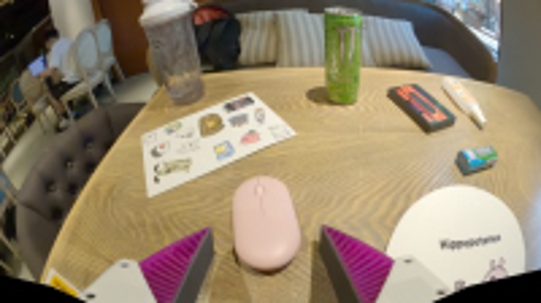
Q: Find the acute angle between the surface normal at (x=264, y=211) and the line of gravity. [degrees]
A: 2°
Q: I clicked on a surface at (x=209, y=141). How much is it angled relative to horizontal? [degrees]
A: 1°
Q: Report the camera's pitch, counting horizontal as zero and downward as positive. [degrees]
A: 42°
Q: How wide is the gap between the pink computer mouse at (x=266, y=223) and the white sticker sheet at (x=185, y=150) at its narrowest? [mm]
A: 67 mm
